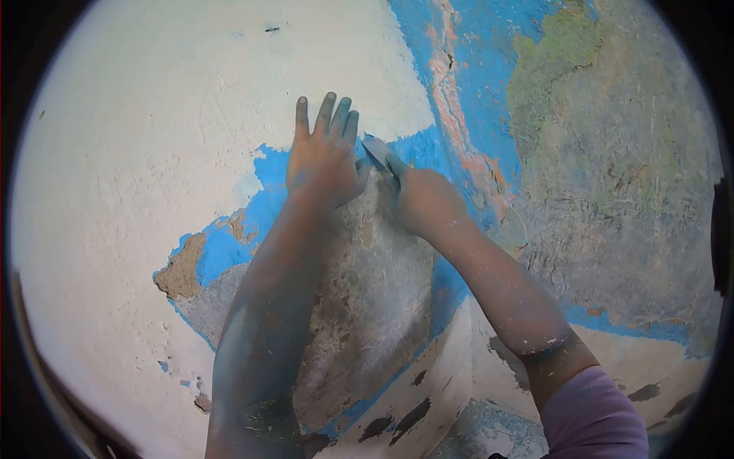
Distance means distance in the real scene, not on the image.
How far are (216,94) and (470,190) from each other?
0.520 m

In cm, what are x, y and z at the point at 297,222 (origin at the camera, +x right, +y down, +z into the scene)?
(-6.9, -1.4, 21.4)

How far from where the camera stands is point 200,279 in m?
0.201

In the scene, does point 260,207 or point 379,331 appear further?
point 379,331

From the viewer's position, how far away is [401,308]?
0.461 m

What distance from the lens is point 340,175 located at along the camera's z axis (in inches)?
10.65

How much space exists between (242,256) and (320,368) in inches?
8.64

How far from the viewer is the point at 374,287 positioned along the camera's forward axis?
15.62 inches

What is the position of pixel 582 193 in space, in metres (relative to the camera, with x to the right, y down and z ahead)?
(0.407, -0.084, 0.309)

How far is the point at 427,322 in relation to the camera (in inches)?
21.45

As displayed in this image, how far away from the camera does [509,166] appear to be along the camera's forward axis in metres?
0.406

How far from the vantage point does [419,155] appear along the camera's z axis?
1.459ft

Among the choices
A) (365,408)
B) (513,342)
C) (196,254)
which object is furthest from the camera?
(365,408)

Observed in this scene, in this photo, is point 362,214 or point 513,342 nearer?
point 513,342

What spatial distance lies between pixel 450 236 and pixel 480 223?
34.9 centimetres

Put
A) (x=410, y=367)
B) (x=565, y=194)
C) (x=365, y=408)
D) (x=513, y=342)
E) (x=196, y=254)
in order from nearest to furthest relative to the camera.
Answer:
(x=196, y=254) < (x=513, y=342) < (x=565, y=194) < (x=365, y=408) < (x=410, y=367)

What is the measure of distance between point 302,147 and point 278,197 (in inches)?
2.62

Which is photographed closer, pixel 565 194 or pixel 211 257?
pixel 211 257

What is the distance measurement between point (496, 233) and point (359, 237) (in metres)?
0.359

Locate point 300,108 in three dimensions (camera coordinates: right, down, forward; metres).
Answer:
(-0.089, -0.162, 0.257)

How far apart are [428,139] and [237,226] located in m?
0.406

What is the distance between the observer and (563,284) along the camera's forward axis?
43.5 cm

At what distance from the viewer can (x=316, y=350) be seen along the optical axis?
32.1 cm
